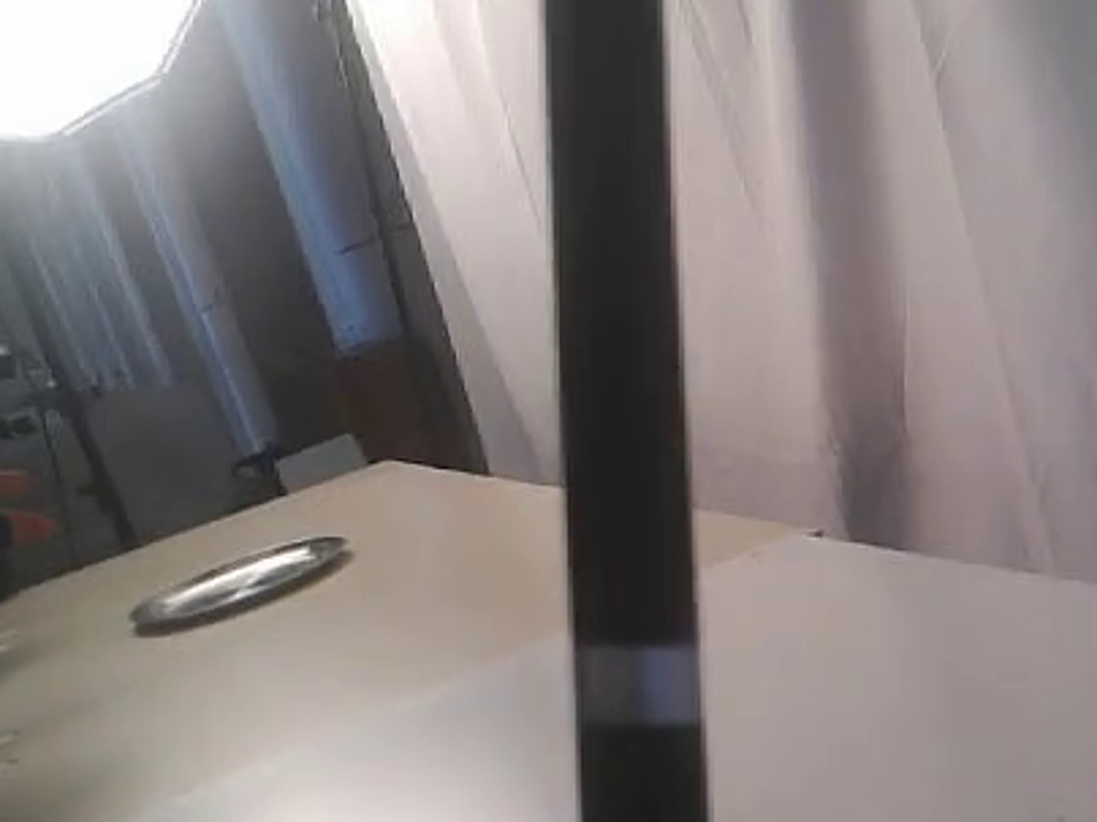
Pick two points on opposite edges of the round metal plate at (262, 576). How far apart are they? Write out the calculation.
Physical size ≈ 24.7 cm
Edges: (133, 623), (347, 545)
Size in the image = √((347 − 133)² + (623 − 545)²) = 228 px
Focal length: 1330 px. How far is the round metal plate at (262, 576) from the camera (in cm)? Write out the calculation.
Distance = focal length × physical size / size in the image = 1330 × 24.7 / 228 = 144.1 cm
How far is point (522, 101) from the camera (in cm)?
150.0
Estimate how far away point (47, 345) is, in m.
2.916
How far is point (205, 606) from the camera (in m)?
1.447
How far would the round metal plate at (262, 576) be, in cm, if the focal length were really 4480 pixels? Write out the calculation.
Distance = focal length × physical size / size in the image = 4480 × 24.7 / 228 = 485.3 cm
